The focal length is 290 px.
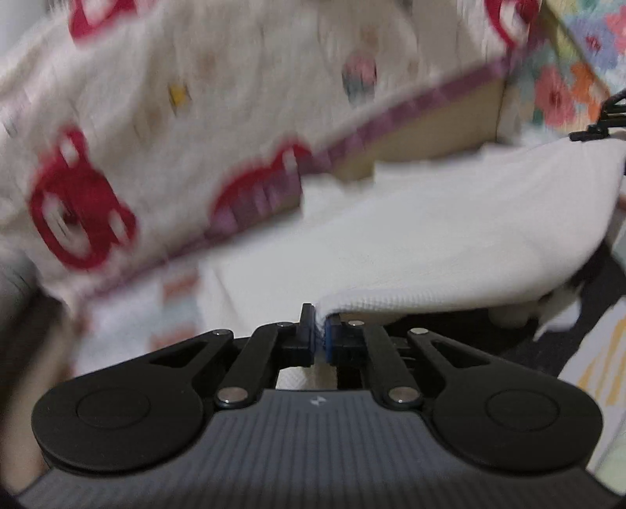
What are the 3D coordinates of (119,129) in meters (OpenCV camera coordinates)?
(-0.293, -0.174, 0.344)

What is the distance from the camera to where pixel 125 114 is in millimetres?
338

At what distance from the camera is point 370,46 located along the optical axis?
0.39 m

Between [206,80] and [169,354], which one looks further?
[206,80]

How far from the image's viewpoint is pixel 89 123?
12.61 inches

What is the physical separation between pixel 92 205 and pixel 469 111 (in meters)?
0.72

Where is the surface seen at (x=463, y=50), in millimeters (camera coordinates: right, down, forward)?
(275, -363, 407)

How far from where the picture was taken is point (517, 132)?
504mm

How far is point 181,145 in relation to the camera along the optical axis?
1.276ft

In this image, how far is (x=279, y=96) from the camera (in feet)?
1.31

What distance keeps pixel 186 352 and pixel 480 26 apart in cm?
66.4

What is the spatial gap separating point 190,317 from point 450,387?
0.927 feet

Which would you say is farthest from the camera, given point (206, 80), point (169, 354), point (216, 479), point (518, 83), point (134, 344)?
point (518, 83)

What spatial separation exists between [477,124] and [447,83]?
0.439 feet

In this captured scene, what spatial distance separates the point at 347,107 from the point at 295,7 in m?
0.19

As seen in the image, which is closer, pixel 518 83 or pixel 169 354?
pixel 169 354

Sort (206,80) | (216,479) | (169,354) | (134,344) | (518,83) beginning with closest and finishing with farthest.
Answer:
(216,479) → (169,354) → (134,344) → (206,80) → (518,83)

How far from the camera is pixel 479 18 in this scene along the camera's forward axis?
1.242ft

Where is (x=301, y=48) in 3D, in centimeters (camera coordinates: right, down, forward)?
(-2.1, -29.7, 37.2)

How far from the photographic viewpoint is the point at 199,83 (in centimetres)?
35.6

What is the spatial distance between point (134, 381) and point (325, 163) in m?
0.44

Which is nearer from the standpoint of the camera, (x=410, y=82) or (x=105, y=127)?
(x=105, y=127)

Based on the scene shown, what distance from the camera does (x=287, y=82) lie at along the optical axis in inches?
15.42
